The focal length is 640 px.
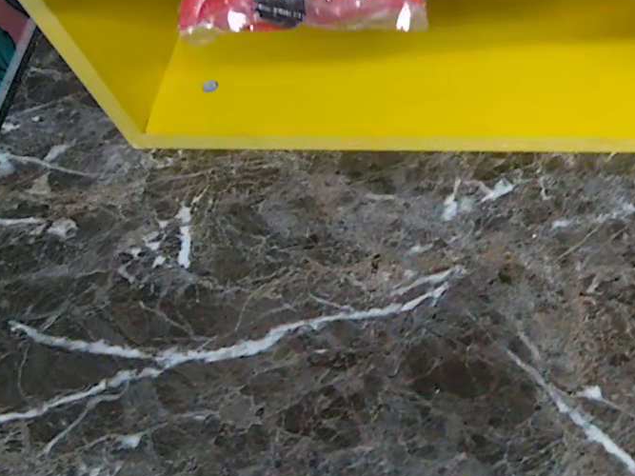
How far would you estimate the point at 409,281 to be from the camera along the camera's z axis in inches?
13.55

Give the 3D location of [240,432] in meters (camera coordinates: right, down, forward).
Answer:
(-0.033, 0.087, 0.327)

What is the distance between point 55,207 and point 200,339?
129 millimetres

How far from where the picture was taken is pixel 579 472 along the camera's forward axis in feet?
0.875

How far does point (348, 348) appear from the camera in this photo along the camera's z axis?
1.093ft

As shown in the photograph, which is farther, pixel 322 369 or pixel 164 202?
pixel 164 202

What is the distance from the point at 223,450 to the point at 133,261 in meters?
0.121

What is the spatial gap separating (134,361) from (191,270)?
0.170ft

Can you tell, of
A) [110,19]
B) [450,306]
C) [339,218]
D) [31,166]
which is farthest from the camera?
[31,166]

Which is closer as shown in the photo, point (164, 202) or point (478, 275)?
point (478, 275)

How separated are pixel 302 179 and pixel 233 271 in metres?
0.064

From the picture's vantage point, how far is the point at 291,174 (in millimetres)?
403

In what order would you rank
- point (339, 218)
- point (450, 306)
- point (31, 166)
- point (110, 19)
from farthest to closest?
point (31, 166), point (110, 19), point (339, 218), point (450, 306)

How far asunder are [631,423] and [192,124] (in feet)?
0.977

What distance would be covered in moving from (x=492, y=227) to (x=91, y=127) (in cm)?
25.7

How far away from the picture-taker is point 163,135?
42.9 centimetres

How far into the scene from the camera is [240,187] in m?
0.408

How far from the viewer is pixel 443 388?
1.009 feet

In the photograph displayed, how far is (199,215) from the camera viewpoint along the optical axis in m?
0.404

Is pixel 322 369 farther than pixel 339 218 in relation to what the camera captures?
No

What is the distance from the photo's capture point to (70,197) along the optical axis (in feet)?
1.427

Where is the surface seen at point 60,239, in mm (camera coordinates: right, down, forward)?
(-133, 3, 420)

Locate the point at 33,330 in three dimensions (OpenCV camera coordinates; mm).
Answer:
(-136, 47, 391)
